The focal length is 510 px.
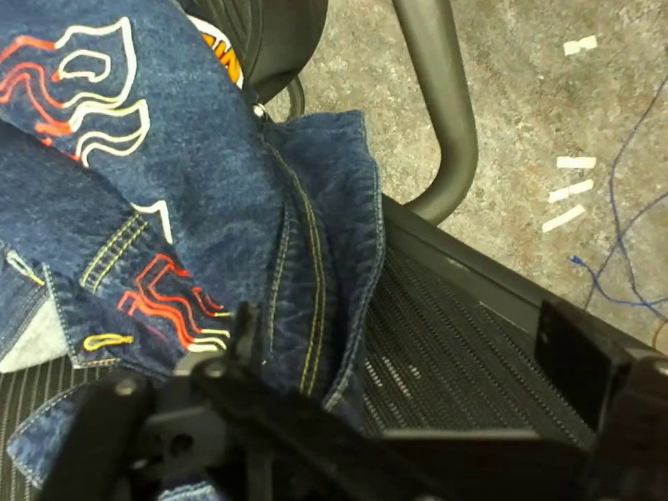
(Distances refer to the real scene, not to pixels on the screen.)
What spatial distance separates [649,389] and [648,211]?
1.41 meters

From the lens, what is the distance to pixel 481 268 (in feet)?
0.91

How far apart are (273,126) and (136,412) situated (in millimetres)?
288

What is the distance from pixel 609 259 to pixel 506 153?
0.46 metres

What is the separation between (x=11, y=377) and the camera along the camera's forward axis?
36.5 cm

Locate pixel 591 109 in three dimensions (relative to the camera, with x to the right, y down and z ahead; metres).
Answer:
(0.551, -0.304, 1.142)

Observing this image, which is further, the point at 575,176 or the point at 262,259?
the point at 575,176

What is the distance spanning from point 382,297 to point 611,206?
118.1cm

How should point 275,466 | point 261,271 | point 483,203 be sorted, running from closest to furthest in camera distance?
1. point 275,466
2. point 261,271
3. point 483,203

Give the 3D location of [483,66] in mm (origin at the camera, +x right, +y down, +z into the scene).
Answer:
(290, -361, 1023)

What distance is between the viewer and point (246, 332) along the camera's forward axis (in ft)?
0.43

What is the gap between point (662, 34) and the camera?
1.11m

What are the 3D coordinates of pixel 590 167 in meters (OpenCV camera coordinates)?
(0.581, -0.190, 1.206)

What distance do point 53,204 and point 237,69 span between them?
255mm

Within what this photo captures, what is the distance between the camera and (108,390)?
10.2cm

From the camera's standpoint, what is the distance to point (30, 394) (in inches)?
13.72

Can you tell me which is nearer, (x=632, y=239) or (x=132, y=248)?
(x=132, y=248)

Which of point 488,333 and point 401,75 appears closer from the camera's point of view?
point 488,333

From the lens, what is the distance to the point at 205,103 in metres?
0.24

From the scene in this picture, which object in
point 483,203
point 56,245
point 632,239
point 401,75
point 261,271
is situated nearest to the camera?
point 261,271

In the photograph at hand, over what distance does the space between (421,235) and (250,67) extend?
0.932 feet

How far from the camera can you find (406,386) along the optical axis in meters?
0.26

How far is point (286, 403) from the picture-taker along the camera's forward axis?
95 mm
